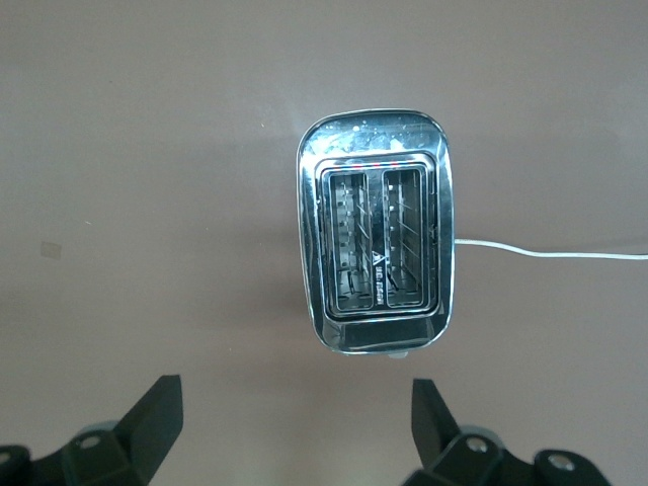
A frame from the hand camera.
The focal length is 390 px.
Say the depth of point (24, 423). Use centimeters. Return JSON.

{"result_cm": 63.3}

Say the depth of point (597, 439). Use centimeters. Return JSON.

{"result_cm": 64.2}

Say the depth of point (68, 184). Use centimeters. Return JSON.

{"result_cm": 56.1}

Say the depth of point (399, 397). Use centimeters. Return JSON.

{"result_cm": 62.7}

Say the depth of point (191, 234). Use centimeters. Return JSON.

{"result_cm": 57.6}

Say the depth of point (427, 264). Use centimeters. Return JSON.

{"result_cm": 40.9}

